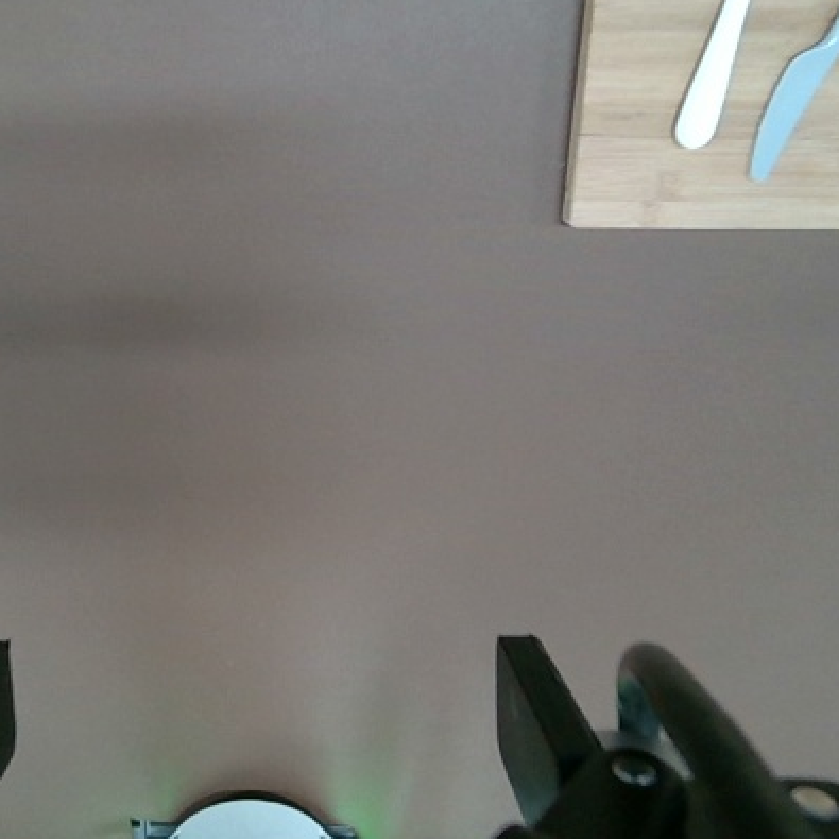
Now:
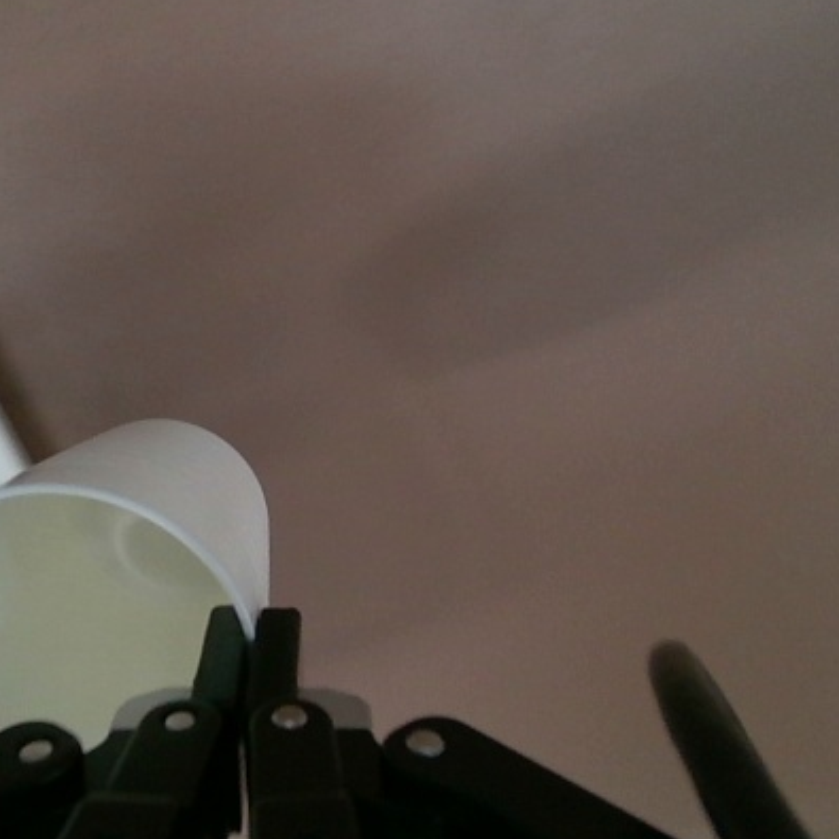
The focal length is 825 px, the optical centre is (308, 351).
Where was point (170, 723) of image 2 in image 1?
on the gripper
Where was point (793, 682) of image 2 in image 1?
[111, 457]
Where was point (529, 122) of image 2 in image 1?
[22, 6]
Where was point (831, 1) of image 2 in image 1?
[211, 12]
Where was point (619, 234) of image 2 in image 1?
[60, 102]
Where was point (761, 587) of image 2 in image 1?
[103, 380]
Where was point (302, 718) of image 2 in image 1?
on the gripper
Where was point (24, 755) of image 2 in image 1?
on the gripper
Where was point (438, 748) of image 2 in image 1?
on the gripper
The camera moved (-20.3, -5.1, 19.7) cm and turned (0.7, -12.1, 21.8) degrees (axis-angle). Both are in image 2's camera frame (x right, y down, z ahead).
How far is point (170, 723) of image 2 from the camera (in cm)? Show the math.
Same point in image 1: it moves with the camera, so can't triangulate
Estimated depth ≈ 11.6 cm
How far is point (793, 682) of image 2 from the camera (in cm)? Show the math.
Same point in image 1: (111, 457)
Lens distortion: small
Without the rotation = (111, 457) rotated by (-0.7, 12.1, -21.8) degrees = (338, 497)
Shift in x = 338 - 793 = -455 px
Pixels from centre = 338 - 308 = 30 px
Depth = (focal length · move right - pixels from centre · move ahead) / shift = (825 · (-20.3) - 30 · 19.7) / (-455) = (-16747.5 - 591) / (-455) = -17338.5 / (-455) = 38.1 cm
